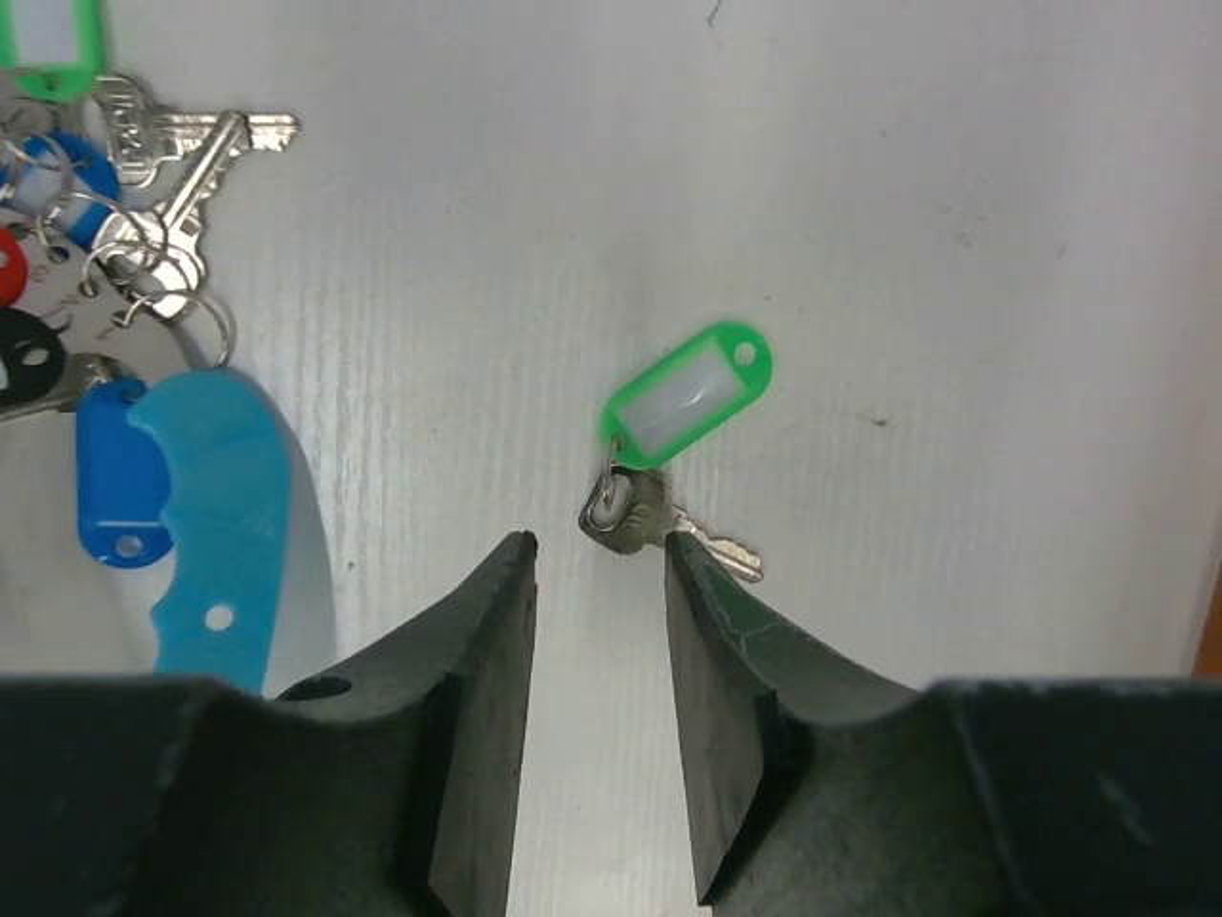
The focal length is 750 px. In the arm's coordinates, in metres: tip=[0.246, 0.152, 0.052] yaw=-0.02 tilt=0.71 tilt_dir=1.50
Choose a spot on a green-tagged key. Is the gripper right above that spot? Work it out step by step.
Green-tagged key: at (701, 383)
Going straight down, the gripper lands at: (594, 493)
Offset right in the image ≈ 0.027 m
Offset up in the image ≈ 0.029 m
Image right, in the arm's axes = (cos(yaw), sin(yaw)) = (cos(-0.02), sin(-0.02)) = (1.000, -0.020)
Image up, in the arm's axes = (-sin(yaw), cos(yaw)) = (0.020, 1.000)
Move = offset right × image right + offset up × image up = 0.027 × (1.000, -0.020) + 0.029 × (0.020, 1.000) = (0.028, 0.028) m
Goal = tip + move = (0.246, 0.152) + (0.028, 0.028) = (0.274, 0.180) m
Distance to move = √(0.028² + 0.028²) = 0.040 m
Lined up (within 0.02 m)? 0.040 ≥ 0.02, so no
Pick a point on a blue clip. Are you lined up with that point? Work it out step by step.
Blue clip: at (121, 463)
Going straight down, the gripper lands at: (594, 493)
Offset right in the image ≈ -0.115 m
Offset up in the image ≈ 0.011 m
Image right, in the arm's axes = (cos(yaw), sin(yaw)) = (cos(-0.02), sin(-0.02)) = (1.000, -0.020)
Image up, in the arm's axes = (-sin(yaw), cos(yaw)) = (0.020, 1.000)
Move = offset right × image right + offset up × image up = -0.115 × (1.000, -0.020) + 0.011 × (0.020, 1.000) = (-0.115, 0.013) m
Goal = tip + move = (0.246, 0.152) + (-0.115, 0.013) = (0.131, 0.165) m
Distance to move = √((-0.115)² + 0.013²) = 0.116 m
Lined up (within 0.02 m)? 0.116 ≥ 0.02, so no
